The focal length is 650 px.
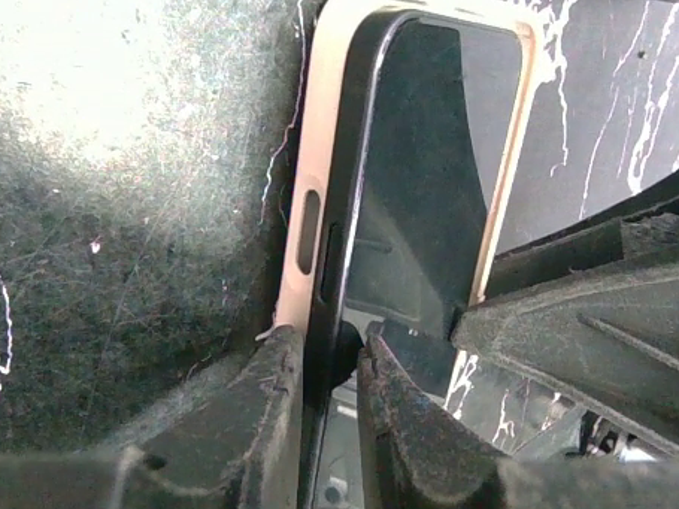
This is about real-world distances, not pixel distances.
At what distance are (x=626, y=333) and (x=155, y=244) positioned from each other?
0.123 metres

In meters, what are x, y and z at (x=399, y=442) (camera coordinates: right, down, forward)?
(0.008, 0.024, 0.083)

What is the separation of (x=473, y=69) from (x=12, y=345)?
11.4 cm

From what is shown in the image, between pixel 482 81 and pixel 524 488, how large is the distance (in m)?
0.138

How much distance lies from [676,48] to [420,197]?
180mm

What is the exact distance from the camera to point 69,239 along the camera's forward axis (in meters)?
0.111

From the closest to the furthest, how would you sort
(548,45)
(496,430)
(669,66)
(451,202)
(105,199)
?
(105,199) < (451,202) < (548,45) < (669,66) < (496,430)

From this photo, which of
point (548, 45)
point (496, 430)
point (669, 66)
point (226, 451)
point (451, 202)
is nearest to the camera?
point (226, 451)

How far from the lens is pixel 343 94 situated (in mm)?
131

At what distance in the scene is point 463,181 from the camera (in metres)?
0.167

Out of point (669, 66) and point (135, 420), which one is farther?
point (669, 66)

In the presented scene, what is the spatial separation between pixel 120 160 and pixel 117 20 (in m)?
0.023

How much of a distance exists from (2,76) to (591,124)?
20.3 centimetres

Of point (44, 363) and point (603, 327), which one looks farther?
point (603, 327)

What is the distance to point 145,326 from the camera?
0.426 feet

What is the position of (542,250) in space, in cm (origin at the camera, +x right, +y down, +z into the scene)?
(6.2, -0.1, 19.8)

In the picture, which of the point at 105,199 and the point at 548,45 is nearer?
the point at 105,199

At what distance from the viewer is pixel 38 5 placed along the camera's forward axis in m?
0.094

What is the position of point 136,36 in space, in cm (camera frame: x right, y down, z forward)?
(-3.3, -3.5, 10.6)

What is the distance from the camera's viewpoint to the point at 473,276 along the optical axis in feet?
0.608

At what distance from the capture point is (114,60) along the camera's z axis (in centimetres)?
10.5

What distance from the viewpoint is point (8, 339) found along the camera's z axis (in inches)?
4.35

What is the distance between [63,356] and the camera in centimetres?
11.9
